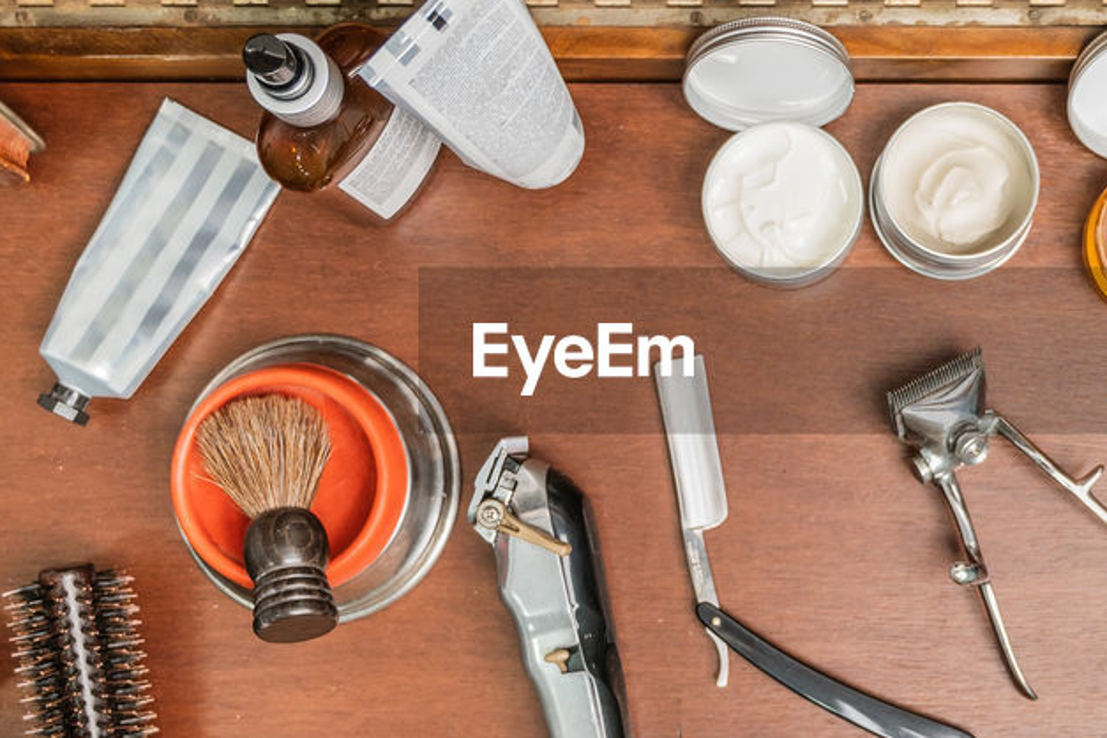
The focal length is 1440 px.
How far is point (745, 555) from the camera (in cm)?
56.2
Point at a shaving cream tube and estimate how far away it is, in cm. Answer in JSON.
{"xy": [152, 258], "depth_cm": 56.8}
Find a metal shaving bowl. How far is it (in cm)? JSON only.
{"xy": [419, 465], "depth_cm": 55.6}
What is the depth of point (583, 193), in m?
0.579
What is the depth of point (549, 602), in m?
0.539
